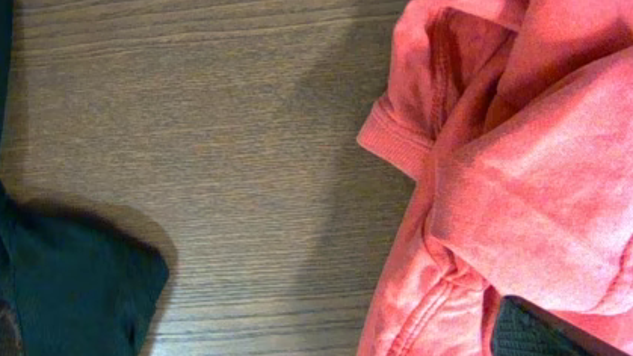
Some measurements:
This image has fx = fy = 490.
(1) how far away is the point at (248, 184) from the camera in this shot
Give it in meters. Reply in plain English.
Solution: In camera coordinates, the point at (248, 184) has a depth of 0.26 metres.
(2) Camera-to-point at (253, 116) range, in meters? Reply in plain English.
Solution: In this image, the depth of the point at (253, 116) is roughly 0.25 metres.
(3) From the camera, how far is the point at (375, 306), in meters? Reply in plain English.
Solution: Along the camera's viewing axis, the point at (375, 306) is 0.23 metres out.
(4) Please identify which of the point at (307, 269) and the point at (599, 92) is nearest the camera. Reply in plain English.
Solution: Between the point at (599, 92) and the point at (307, 269), the nearer to the camera turns out to be the point at (599, 92).
